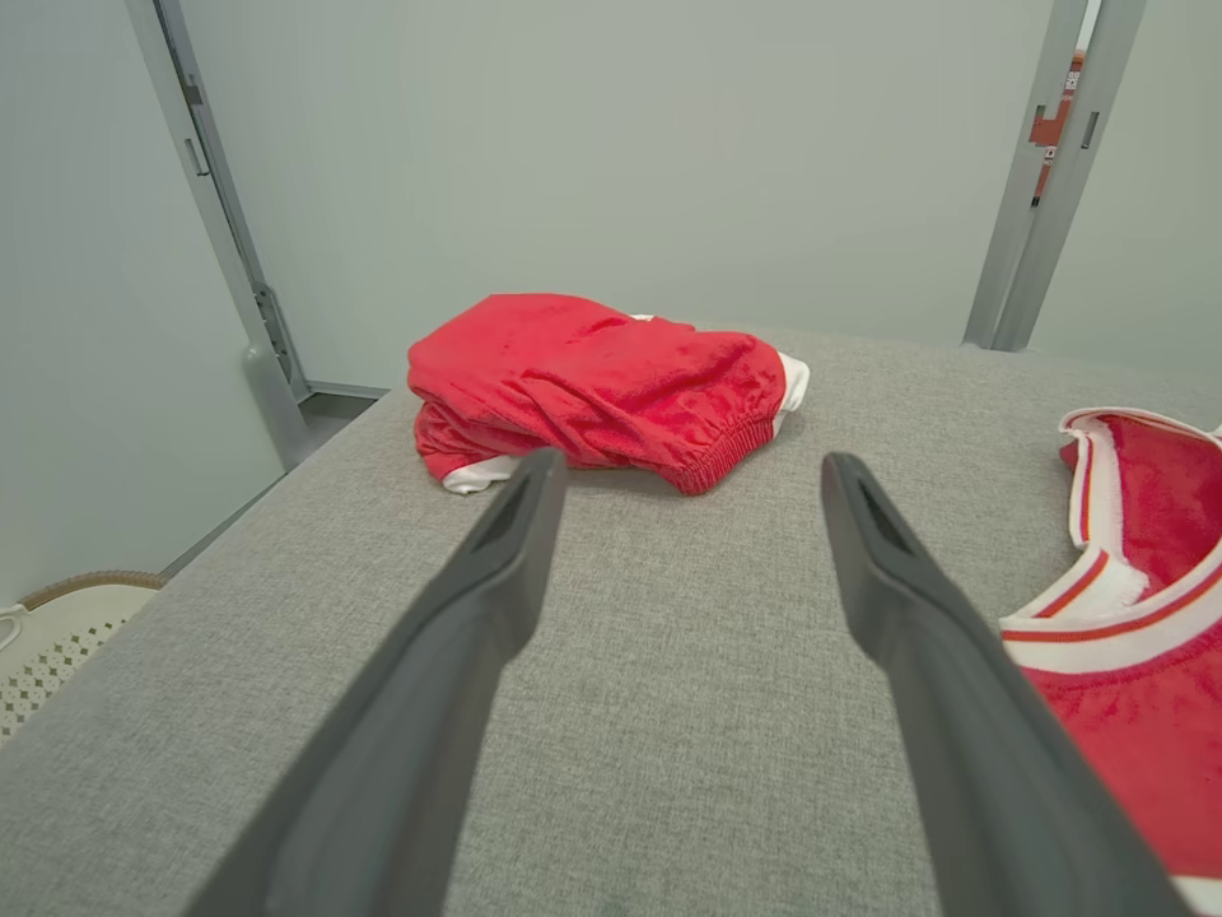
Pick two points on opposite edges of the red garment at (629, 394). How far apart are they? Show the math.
Actual size ≈ 18.1 cm
Opposite edges: (407, 382), (781, 403)
Size in pixels = sqrt((781 - 407)^2 + (403 - 382)^2) = 375 px
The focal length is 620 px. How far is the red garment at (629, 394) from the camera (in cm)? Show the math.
Distance = focal length * actual size / size in pixels = 620 * 18.1 / 375 = 29.9 cm
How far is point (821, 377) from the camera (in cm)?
39.1
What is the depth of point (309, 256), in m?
0.852
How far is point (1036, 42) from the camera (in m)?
0.577
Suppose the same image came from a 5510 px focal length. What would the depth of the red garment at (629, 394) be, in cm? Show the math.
Distance = focal length * actual size / size in pixels = 5510 * 18.1 / 375 = 265.9 cm
